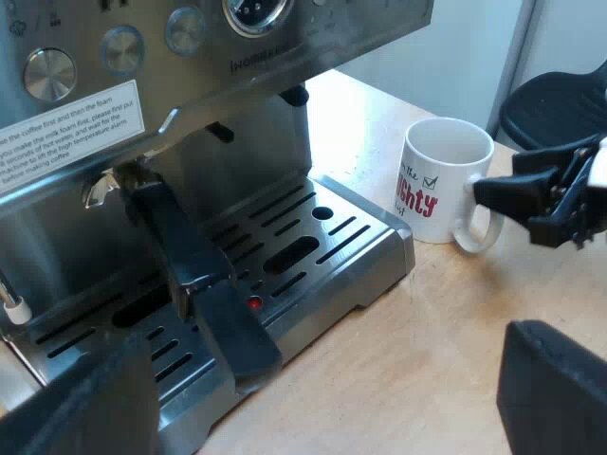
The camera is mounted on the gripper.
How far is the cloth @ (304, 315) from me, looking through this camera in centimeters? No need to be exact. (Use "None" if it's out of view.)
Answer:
None
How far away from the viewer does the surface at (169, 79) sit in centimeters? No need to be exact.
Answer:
24
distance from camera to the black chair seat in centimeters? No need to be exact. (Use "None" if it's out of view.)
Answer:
117
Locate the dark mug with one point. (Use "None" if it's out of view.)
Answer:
None
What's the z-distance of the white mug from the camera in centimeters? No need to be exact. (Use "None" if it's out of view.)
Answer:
50
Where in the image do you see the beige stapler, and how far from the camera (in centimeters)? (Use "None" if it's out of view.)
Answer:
None
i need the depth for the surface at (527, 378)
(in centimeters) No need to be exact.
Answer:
11
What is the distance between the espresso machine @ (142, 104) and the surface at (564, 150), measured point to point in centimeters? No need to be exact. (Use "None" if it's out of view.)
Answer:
34
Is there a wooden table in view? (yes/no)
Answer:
yes
